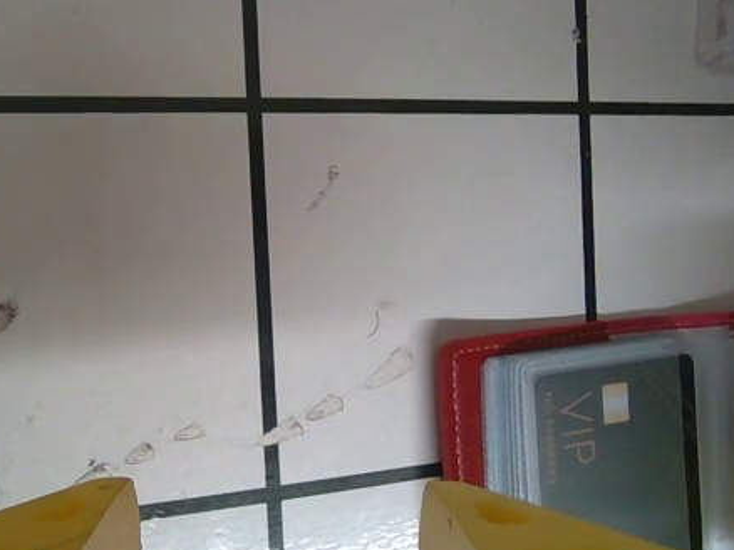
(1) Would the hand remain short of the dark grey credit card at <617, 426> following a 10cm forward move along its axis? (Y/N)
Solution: N.
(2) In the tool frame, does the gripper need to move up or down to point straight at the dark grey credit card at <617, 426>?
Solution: Down.
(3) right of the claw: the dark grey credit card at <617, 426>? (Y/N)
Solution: Y.
